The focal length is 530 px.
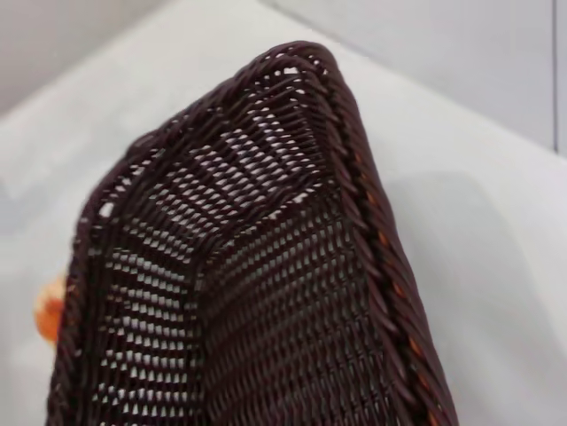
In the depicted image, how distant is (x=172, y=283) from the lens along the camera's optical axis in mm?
410

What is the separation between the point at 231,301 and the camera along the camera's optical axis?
1.300 ft

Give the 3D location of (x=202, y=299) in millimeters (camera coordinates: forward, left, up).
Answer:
(413, 67, -66)

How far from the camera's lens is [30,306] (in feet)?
1.594

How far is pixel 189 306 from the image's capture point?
40.9cm

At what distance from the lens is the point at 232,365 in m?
0.367

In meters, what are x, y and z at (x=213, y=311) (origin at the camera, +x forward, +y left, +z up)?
(0.402, 0.057, -0.072)

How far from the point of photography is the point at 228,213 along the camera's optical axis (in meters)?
0.418

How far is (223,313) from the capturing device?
1.295ft

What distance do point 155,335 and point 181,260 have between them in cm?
6.5

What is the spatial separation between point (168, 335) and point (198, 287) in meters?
0.048

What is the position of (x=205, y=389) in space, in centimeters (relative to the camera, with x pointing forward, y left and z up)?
(37.2, 5.8, -12.0)

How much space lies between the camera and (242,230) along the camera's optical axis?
1.392ft

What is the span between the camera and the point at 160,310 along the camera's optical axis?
15.43 inches
